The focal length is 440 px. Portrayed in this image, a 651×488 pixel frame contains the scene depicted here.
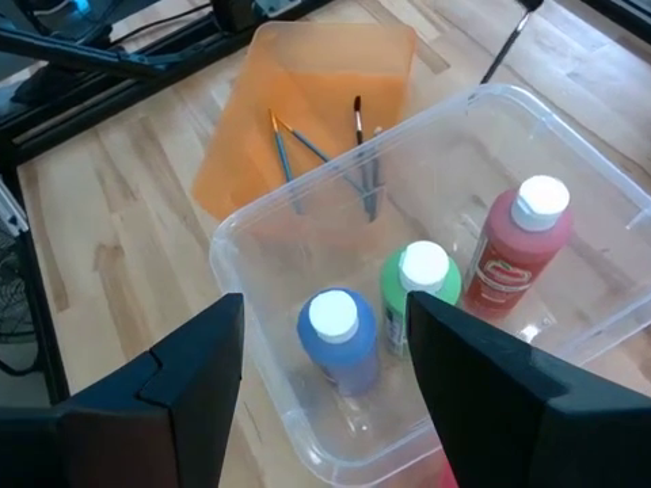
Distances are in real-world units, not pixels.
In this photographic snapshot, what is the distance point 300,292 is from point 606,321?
0.257m

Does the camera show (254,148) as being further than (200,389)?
Yes

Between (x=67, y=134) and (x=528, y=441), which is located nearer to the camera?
(x=528, y=441)

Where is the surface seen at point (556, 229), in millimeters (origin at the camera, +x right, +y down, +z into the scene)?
(142, -9, 282)

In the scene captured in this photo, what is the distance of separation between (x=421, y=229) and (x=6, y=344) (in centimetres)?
132.8

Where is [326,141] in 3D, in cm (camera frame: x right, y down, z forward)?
(0.0, -11.9, 51.4)

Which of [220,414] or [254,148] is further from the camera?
[254,148]

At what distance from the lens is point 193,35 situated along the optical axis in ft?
1.996

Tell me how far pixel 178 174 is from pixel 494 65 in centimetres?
39.3

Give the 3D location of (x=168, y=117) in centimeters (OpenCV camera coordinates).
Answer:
(-20.5, -16.6, 56.2)

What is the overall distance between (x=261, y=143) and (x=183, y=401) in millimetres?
488

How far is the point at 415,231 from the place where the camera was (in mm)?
451

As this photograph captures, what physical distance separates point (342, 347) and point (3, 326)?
1.302 meters

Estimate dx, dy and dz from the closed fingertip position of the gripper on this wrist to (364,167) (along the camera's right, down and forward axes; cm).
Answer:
(2.6, -7.5, 22.0)

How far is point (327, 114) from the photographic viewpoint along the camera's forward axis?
20.94 inches

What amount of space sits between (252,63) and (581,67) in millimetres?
375

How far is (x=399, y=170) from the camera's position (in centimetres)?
35.9

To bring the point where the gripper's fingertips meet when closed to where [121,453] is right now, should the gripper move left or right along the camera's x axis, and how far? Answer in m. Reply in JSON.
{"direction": "left", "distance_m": 0.023}

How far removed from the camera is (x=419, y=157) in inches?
14.23

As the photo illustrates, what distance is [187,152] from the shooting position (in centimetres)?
53.1

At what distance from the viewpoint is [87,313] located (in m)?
0.452

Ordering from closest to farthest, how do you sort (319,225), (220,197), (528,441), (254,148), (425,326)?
1. (528,441)
2. (425,326)
3. (319,225)
4. (220,197)
5. (254,148)

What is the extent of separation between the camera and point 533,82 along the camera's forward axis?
0.516 meters

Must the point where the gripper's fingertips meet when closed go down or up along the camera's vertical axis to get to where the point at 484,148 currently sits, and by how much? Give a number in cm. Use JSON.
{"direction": "up", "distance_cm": 9.9}

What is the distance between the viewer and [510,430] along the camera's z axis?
0.223 ft

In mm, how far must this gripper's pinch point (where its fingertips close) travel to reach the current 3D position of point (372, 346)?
175

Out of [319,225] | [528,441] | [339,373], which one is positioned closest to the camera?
[528,441]
